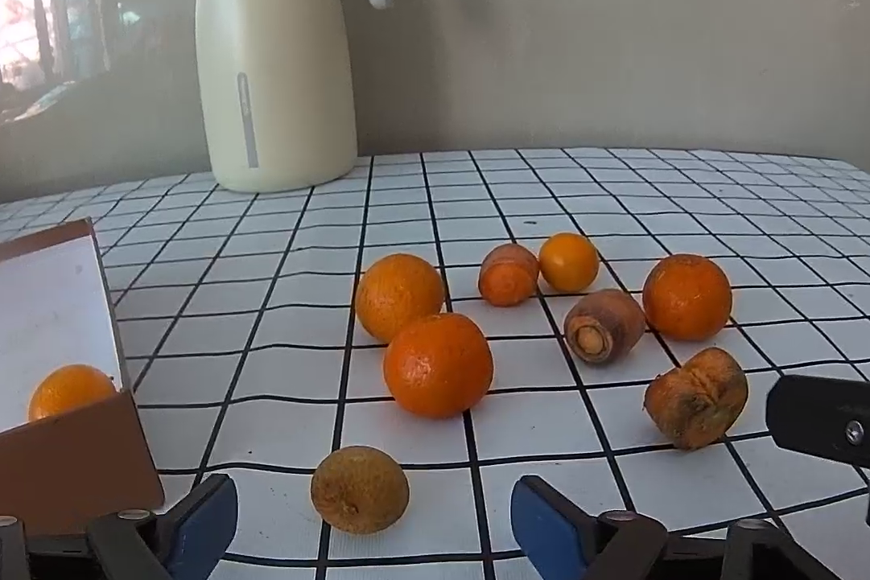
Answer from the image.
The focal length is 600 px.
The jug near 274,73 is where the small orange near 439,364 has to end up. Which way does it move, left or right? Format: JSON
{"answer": "left"}
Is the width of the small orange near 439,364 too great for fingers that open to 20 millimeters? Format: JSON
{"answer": true}
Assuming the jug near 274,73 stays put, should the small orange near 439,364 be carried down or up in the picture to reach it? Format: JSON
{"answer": "up"}
